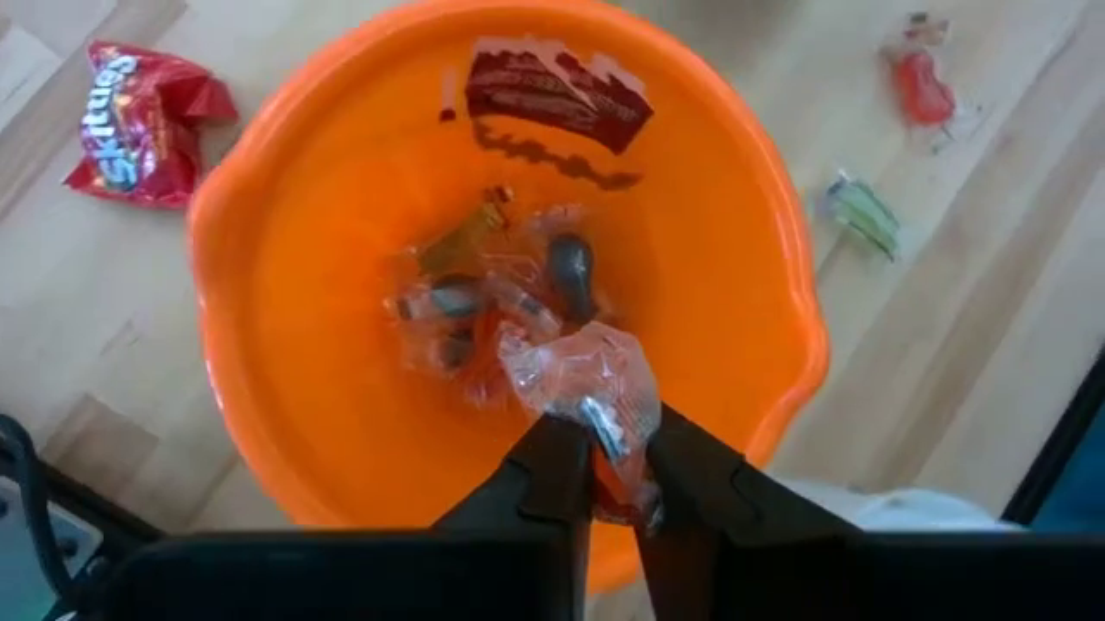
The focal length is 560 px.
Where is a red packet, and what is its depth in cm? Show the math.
Position in the image: (156, 94)
Opposite edges: (135, 203), (169, 55)
Size in the image = √((169 − 135)² + (203 − 55)²) = 152 px
Actual size ≈ 6.6 cm
Depth = focal length × actual size / size in the image = 560 × 6.6 / 152 = 24.3 cm
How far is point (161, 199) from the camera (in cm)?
23.8
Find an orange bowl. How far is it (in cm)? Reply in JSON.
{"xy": [351, 178], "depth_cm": 17.6}
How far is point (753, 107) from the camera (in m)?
0.304
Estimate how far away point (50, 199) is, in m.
0.245
